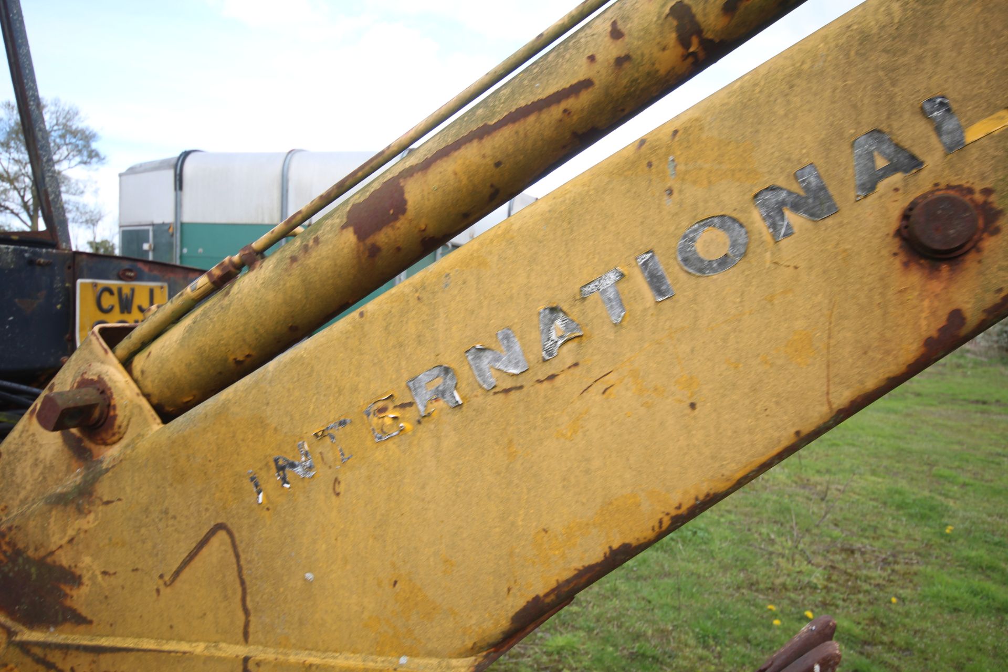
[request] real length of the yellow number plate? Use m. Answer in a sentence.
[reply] Taking its longest dimension, the yellow number plate measures about 0.27 meters.
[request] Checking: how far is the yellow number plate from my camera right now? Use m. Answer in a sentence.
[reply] In this image, the depth of the yellow number plate is roughly 2.70 meters.
